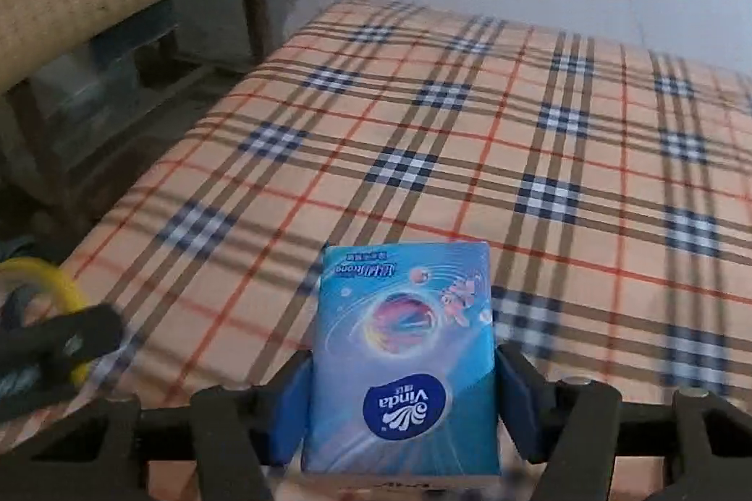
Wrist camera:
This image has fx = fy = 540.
width across the blue Vinda tissue pack - 4.4 cm
the blue Vinda tissue pack distance to camera - 13.1 cm
the tape roll at pixel (14, 275) to the blue Vinda tissue pack at pixel (404, 337) straight line - 14.9 cm
the tape roll z distance from camera - 16.2 cm
